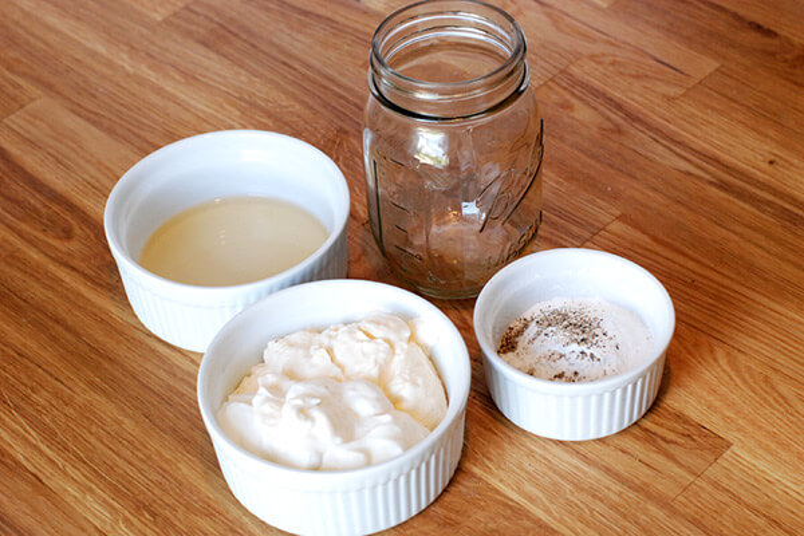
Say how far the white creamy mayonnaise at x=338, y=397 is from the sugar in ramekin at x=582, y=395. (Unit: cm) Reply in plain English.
A string stretched from the white creamy mayonnaise at x=338, y=397 to the sugar in ramekin at x=582, y=395 would measure 9.9 cm.
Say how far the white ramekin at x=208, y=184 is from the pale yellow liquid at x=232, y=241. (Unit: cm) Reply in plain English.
A string stretched from the white ramekin at x=208, y=184 to the pale yellow liquid at x=232, y=241 would measure 3.5 cm.
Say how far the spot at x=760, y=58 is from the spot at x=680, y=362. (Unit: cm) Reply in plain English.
A string stretched from the spot at x=760, y=58 to the spot at x=680, y=362 would measure 21.7 cm.
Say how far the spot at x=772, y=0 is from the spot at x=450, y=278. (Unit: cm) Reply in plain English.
A string stretched from the spot at x=772, y=0 to the spot at x=450, y=278 would measure 27.4 cm.
